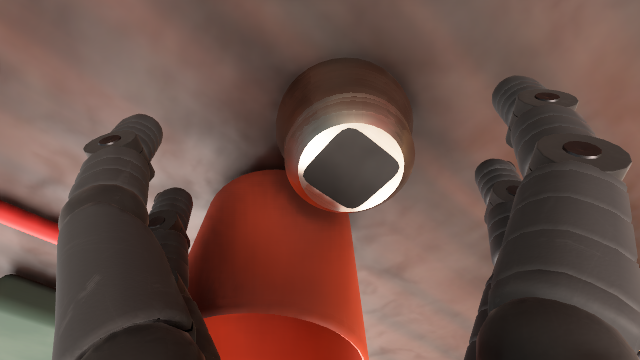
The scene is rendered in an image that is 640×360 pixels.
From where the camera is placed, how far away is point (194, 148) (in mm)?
172

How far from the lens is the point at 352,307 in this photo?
0.425ft

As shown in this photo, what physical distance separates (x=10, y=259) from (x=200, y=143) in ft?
0.59

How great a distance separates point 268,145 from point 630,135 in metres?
0.20

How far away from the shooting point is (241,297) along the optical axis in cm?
11.0

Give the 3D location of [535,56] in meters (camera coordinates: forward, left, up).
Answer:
(0.147, -0.102, 0.058)

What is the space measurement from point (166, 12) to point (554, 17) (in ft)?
0.56

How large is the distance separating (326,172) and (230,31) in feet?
0.25

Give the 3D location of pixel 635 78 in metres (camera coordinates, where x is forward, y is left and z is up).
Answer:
(0.154, -0.155, 0.050)

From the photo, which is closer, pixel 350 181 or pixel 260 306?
pixel 260 306

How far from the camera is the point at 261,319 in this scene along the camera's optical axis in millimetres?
197

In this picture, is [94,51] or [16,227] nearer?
[94,51]

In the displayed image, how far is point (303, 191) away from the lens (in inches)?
5.38

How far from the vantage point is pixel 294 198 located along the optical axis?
0.16 metres

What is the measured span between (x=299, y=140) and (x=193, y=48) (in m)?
0.07

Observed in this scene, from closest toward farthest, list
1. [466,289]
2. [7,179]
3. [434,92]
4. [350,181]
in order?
1. [350,181]
2. [434,92]
3. [7,179]
4. [466,289]

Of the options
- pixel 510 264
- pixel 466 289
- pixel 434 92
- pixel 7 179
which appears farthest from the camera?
pixel 466 289

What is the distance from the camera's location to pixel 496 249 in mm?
103

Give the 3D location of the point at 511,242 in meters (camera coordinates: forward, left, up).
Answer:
(0.057, -0.035, -0.011)

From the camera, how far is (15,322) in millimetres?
219

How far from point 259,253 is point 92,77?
0.12 metres

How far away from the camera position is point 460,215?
20.4 cm

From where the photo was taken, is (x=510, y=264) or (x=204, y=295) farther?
(x=204, y=295)
